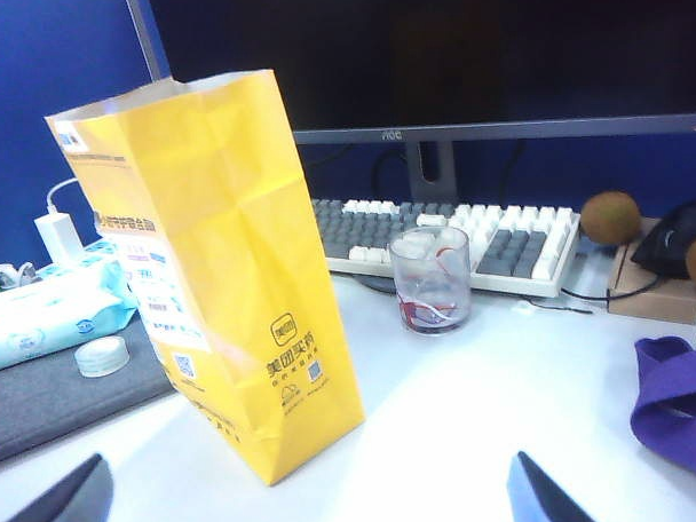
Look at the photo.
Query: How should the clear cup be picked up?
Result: Grip it gently around the sides and keep it upright, since there are things inside it.
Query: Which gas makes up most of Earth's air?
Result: Nitrogen
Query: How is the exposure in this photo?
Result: It is bright, with the white desktop looking washed out in places.
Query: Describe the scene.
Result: A yellow paper bag stands tilted on a white desk, with a clear cup, a grey-and-white keyboard and a monitor behind it. To the left are a pale blue soft pack and a small round white item on a dark mat. A purple cloth-like item lies on the right, and the background is blue.
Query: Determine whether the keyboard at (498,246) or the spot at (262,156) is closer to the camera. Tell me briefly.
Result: Closer: the spot at (262,156)
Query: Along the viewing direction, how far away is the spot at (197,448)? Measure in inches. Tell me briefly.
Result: Maybe 17.3 in.
